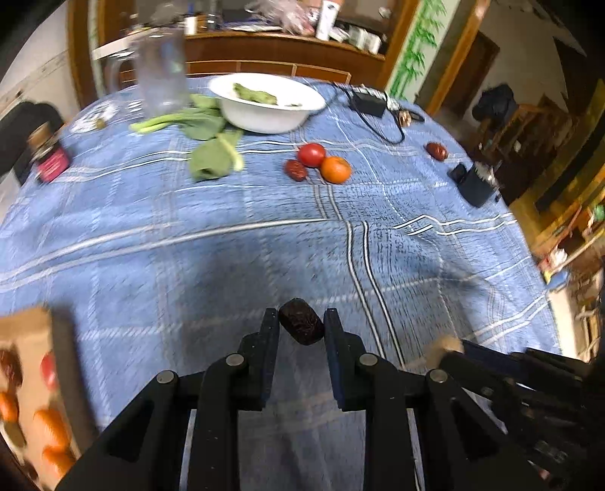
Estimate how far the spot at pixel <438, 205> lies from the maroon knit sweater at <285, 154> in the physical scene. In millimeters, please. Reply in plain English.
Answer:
This image doesn't seem to have a maroon knit sweater in it.
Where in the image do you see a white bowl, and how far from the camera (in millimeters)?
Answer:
<265, 113>, 225 mm
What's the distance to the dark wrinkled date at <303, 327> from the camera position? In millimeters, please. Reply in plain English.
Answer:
The z-distance from the camera to the dark wrinkled date at <303, 327> is 109 mm.
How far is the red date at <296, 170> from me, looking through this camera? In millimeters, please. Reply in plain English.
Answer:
Relative to the camera, the red date at <296, 170> sits at a depth of 230 mm.
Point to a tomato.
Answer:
<311, 155>
